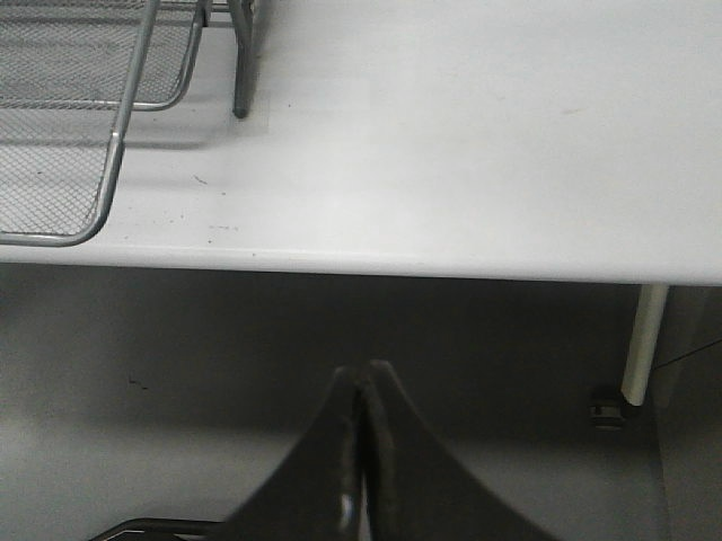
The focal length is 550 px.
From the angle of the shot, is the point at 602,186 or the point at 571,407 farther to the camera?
the point at 571,407

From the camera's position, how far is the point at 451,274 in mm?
375

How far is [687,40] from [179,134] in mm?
393

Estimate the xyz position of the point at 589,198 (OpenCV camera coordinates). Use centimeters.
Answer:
(15.9, -4.0, 38.2)

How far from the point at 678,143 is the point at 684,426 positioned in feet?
1.997

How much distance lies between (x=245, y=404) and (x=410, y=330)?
13.32 inches

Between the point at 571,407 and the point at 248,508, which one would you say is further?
the point at 571,407

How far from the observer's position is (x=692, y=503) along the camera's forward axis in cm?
82.0

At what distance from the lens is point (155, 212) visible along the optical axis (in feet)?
1.290

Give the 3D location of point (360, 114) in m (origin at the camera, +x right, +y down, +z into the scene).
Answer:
(0.002, -0.107, 0.417)

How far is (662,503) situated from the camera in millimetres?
936

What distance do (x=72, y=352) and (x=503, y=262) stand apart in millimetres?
988

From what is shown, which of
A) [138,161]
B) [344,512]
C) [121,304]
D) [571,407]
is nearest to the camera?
[344,512]

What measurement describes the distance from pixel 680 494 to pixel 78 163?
37.04 inches

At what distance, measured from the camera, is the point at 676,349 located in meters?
0.839

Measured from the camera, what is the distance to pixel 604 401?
3.305ft

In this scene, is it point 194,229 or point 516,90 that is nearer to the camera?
point 194,229

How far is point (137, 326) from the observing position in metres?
1.099

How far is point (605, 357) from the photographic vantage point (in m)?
1.039

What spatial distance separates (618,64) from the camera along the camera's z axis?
423 millimetres

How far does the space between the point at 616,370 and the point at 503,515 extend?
108.7cm

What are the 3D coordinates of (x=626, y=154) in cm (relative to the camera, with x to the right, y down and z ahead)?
(18.9, -7.2, 39.3)

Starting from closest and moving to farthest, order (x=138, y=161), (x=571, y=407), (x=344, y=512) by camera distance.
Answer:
(x=344, y=512), (x=138, y=161), (x=571, y=407)
